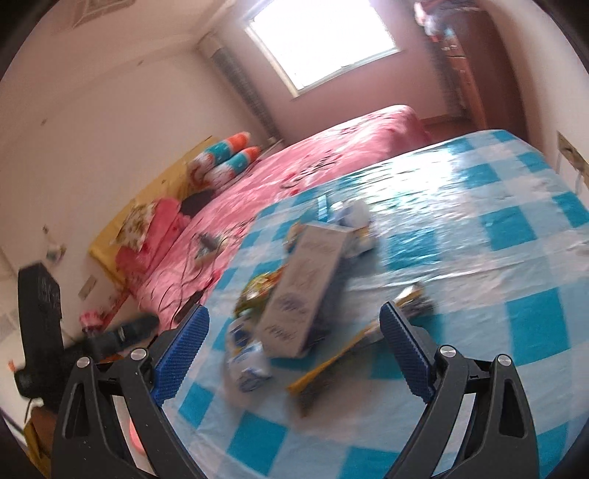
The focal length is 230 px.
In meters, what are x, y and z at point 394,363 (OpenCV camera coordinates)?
(0.076, 0.093, 0.148)

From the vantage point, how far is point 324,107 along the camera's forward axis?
7.757ft

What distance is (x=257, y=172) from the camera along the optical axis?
1.75 m

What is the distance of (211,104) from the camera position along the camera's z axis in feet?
8.00

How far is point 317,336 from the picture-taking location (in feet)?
0.64

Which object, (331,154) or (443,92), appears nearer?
(331,154)

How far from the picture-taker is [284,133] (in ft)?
9.44

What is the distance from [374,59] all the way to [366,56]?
0.15 m

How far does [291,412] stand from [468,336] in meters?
0.16

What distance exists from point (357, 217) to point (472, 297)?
16.9cm

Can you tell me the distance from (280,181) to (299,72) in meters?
2.15

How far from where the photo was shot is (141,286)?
1.36 meters

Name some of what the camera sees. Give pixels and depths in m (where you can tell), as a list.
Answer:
- blue-and-white packet (353, 217): 0.276 m
- yellow-green snack wrapper (257, 290): 0.267 m
- blue-and-white checked plastic tablecloth (515, 228)
- thin yellow wrapper strip (311, 377): 0.160 m
- long white cardboard box (305, 287): 0.209 m

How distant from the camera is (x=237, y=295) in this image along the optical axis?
35.3 cm

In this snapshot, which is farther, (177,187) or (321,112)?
(321,112)

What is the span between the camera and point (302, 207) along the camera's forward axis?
1.535ft

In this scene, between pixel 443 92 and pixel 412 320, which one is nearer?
pixel 412 320

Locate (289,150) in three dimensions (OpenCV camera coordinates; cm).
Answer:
(-6.5, -78.6, 179.3)
